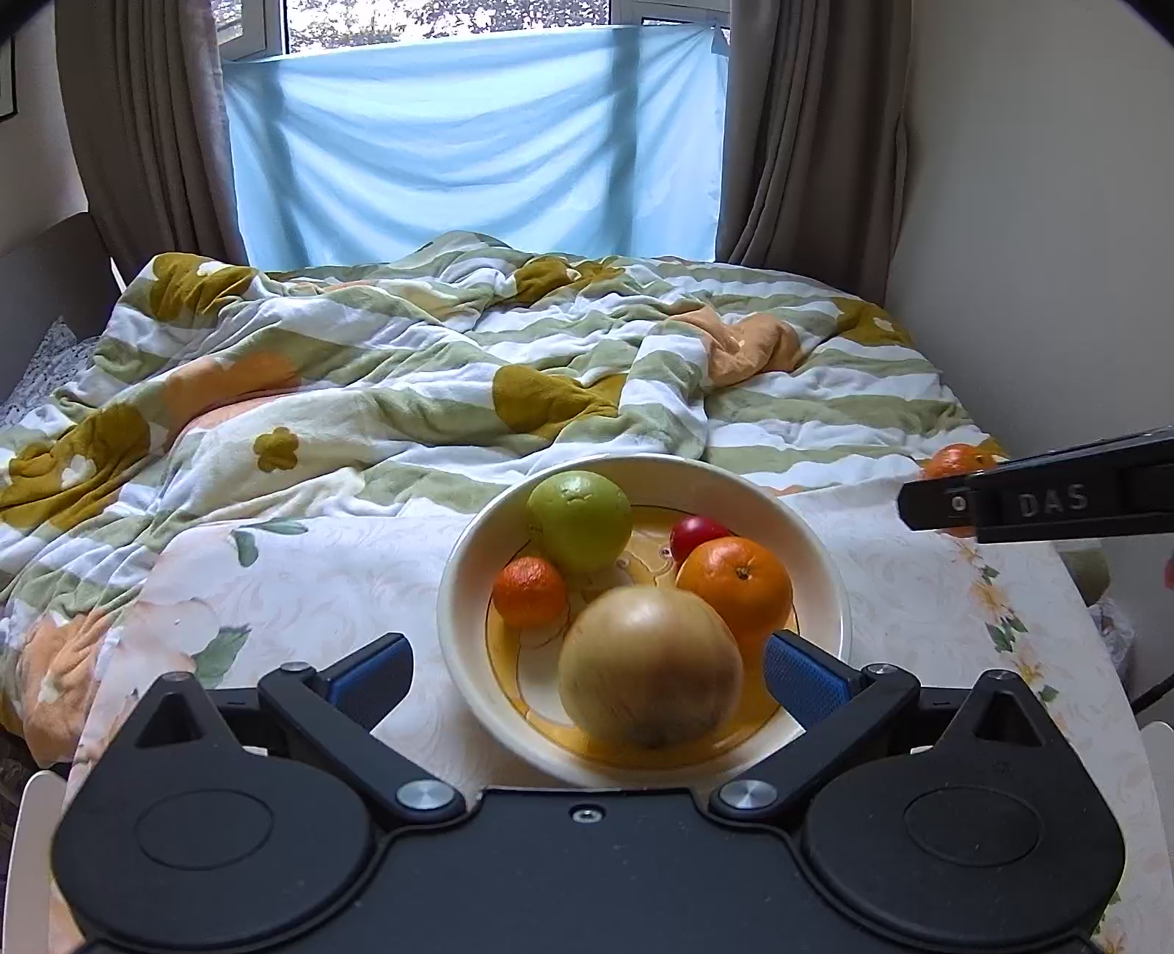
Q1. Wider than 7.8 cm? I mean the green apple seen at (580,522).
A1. Nope

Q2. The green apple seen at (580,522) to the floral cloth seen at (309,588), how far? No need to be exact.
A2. My estimate is 17 cm.

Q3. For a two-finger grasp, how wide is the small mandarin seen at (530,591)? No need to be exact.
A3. Just about 4 cm.

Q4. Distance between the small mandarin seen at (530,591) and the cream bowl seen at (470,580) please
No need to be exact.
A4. They're about 3 cm apart.

